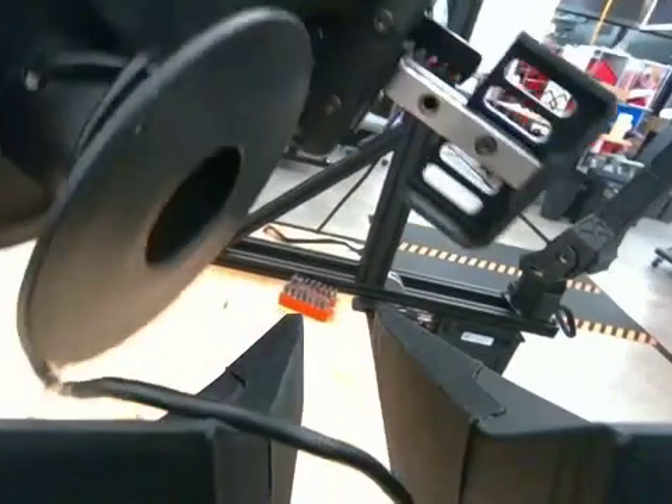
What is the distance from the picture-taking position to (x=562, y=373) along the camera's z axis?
201.5 centimetres

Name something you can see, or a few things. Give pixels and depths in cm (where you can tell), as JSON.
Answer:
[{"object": "thin dark wire", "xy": [266, 426]}, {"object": "small round black disc", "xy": [146, 184], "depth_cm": 5.8}]

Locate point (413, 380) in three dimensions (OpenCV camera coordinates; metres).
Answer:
(0.013, 0.022, 0.081)

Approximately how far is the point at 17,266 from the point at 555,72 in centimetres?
55.6

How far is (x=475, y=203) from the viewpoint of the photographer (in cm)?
14.8

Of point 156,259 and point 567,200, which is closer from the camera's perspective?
point 156,259

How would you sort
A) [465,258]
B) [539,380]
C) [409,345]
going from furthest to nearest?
[465,258] → [539,380] → [409,345]

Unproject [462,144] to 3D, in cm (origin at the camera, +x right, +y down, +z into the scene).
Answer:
(3.6, -3.1, 13.6)

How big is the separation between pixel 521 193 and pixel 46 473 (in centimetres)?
13.4

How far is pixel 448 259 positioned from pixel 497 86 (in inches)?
104.16

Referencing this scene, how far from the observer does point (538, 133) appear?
0.439 ft

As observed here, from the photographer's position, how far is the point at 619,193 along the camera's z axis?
1.907 ft

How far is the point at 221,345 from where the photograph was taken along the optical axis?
469mm

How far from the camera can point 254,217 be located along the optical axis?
0.59 metres

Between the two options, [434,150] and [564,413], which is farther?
[434,150]

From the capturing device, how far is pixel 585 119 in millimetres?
128

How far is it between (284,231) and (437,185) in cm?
60.7

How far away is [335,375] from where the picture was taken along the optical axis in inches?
18.77
